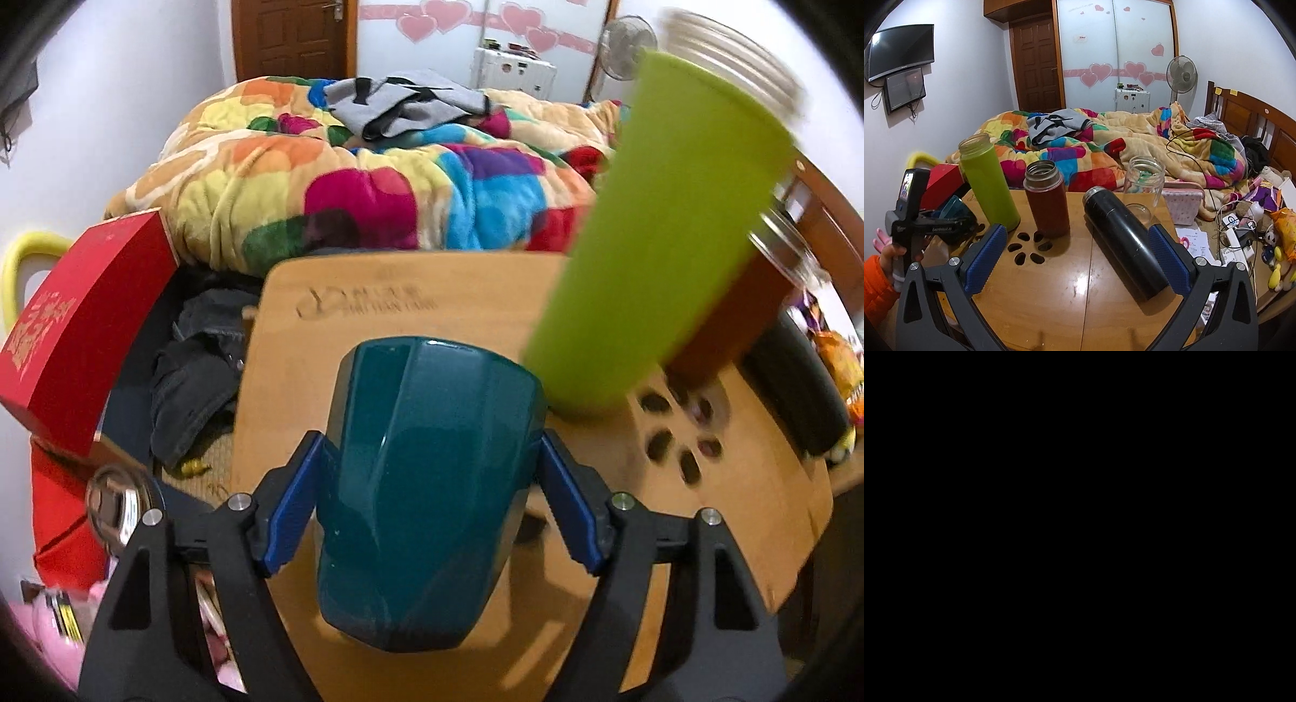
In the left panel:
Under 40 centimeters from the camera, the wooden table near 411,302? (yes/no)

Yes.

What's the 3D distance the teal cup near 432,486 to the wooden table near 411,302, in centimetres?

Approximately 13.9 centimeters.

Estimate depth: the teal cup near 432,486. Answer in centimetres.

Approximately 7.8 centimeters.

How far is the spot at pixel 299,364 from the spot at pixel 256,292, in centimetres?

Approximately 26.7 centimeters.

